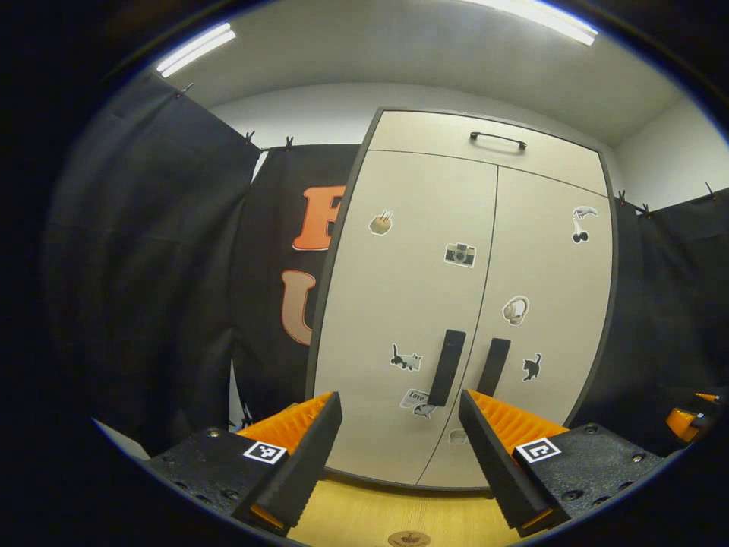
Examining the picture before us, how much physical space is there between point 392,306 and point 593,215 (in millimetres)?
420

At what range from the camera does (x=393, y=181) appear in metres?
0.391

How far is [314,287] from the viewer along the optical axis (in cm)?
93.5

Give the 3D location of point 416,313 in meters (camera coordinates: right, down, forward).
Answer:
(0.078, 0.069, 0.356)

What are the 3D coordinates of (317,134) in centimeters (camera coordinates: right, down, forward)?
(-29.8, -87.5, 114.4)

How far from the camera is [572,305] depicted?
0.284 meters

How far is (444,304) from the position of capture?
345mm

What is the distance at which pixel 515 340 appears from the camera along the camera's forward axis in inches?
12.00

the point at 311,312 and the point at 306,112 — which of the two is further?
the point at 306,112

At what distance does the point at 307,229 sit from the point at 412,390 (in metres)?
0.836

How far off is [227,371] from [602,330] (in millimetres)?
1227

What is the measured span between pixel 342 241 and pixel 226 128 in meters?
1.066

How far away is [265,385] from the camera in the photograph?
913mm

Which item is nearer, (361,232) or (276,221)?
(361,232)

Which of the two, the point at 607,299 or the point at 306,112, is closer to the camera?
the point at 607,299

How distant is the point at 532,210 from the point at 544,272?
122 millimetres

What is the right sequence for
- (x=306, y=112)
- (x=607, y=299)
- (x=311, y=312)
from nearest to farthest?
1. (x=607, y=299)
2. (x=311, y=312)
3. (x=306, y=112)

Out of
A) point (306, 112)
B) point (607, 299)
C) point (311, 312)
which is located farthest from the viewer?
point (306, 112)

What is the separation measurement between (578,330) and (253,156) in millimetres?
1487

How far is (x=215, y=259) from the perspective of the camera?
87.0 centimetres

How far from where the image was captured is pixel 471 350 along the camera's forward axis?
32.2cm

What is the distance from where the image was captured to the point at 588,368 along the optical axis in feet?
0.852

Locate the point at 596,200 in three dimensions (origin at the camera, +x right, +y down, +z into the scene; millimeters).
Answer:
(431, -164, 282)
